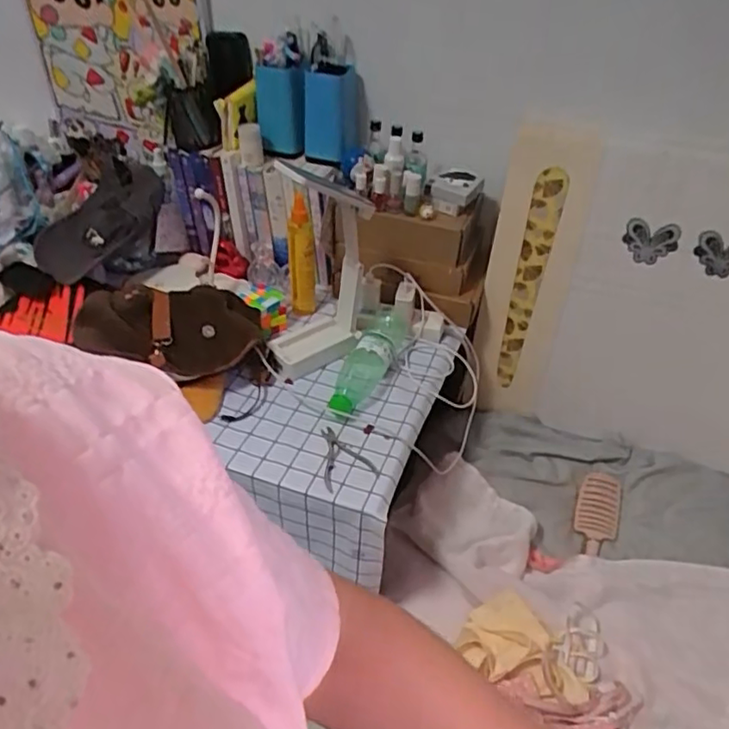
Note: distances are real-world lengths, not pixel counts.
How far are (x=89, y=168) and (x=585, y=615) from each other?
1.206 metres

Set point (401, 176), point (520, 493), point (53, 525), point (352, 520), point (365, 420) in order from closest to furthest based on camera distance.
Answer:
point (53, 525)
point (352, 520)
point (365, 420)
point (401, 176)
point (520, 493)

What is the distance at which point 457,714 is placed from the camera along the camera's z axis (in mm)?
363

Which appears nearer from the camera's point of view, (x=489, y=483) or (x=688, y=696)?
(x=688, y=696)

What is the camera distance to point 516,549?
0.976 m

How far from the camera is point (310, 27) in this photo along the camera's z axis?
1.016 metres

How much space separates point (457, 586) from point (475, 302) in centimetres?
45.5

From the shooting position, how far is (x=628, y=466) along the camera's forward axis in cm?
110.7

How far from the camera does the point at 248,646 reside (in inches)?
9.84

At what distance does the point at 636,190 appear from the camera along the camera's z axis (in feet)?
3.068

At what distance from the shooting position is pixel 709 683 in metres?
0.885

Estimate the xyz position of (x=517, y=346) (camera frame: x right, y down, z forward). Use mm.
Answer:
(276, -32, 1123)

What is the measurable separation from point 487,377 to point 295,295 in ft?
1.287

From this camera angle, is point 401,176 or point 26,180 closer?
point 401,176

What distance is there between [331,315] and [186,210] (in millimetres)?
338

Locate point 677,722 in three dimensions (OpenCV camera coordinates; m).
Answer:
(0.415, 0.474, 0.823)

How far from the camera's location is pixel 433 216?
1.014m

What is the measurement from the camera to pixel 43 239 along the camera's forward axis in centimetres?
111.4

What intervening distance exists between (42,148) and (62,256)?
0.324 meters

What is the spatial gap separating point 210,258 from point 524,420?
65.7 centimetres

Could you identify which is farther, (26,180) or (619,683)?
(26,180)

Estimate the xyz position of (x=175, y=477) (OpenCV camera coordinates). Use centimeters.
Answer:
(-7.2, 4.3, 23.6)

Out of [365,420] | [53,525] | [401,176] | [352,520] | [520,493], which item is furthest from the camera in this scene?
[520,493]
